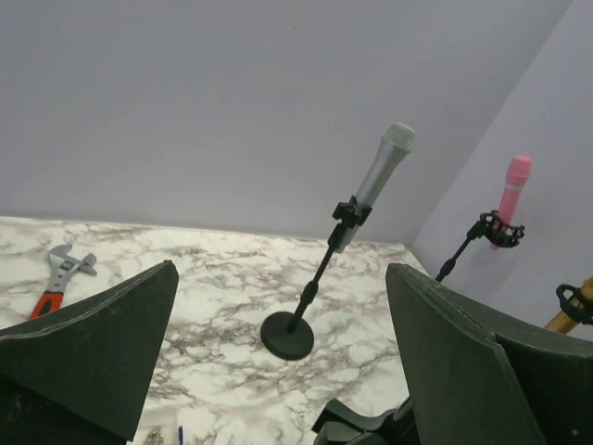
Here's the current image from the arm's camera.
> What's the depth of pixel (x=422, y=61) in this frame?
A: 20.2 inches
B: 8.1 inches
C: 31.9 inches
D: 12.8 inches
C
> How far does pixel (x=122, y=268) lie from the point of view of this shot?
A: 15.0 inches
B: 28.1 inches
B
> Which is more close to camera, pixel (x=441, y=104) or pixel (x=466, y=184)?
A: pixel (x=466, y=184)
B: pixel (x=441, y=104)
B
> Pixel (x=265, y=39) — depth?
A: 13.6 inches
B: 52.2 inches
C: 26.7 inches
D: 102.3 inches
C
> Could you tell me how far apart pixel (x=422, y=61) and pixel (x=491, y=235) really are?
A: 16.9 inches
B: 25.1 inches
C: 7.6 inches
D: 11.4 inches
A
> What's the distance to pixel (x=491, y=235) from the camera position?
A: 95.4 inches
B: 33.2 inches
C: 19.6 inches
D: 56.3 inches
B
> Find the distance between pixel (x=169, y=218) and the camera.
A: 93.8 inches
B: 56.3 inches
C: 33.8 inches
C
